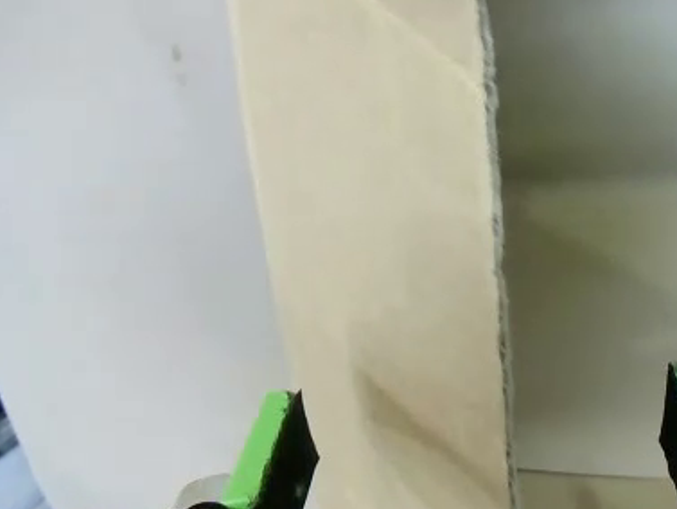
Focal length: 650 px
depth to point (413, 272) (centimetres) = 11.8
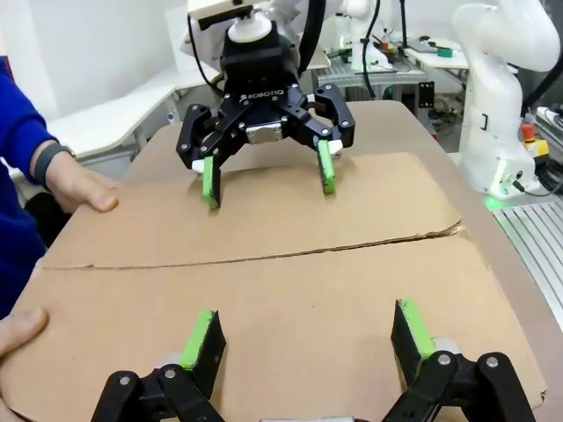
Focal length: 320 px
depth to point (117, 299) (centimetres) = 17.4
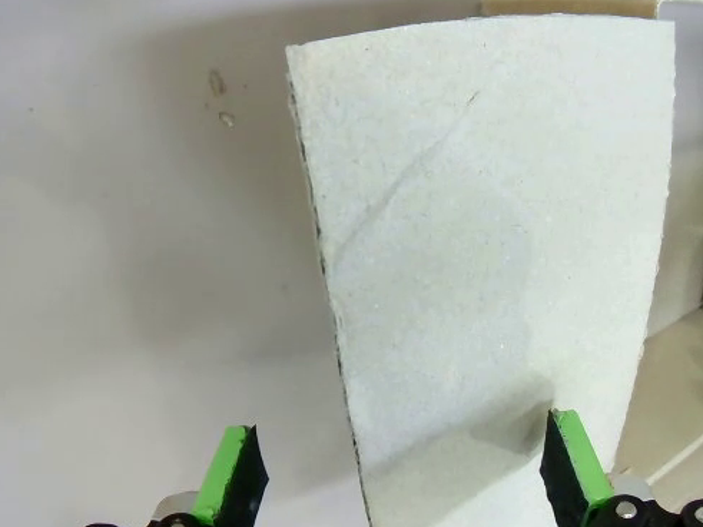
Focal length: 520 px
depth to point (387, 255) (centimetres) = 10.0
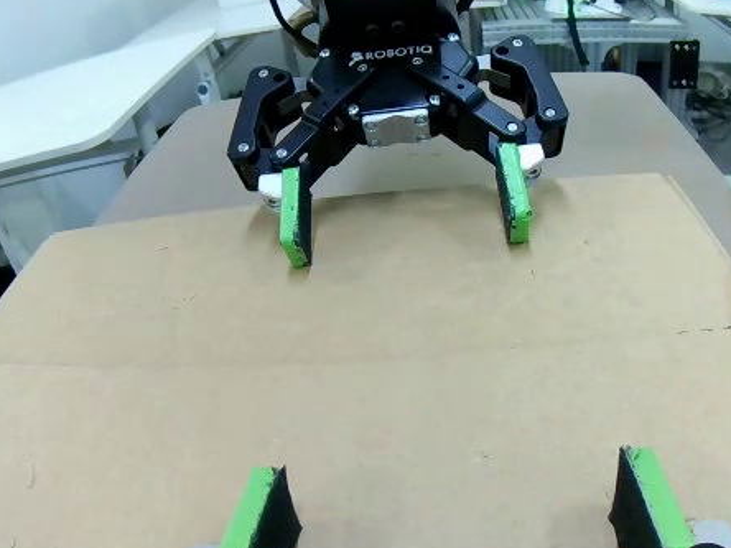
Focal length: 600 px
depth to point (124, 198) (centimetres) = 57.6
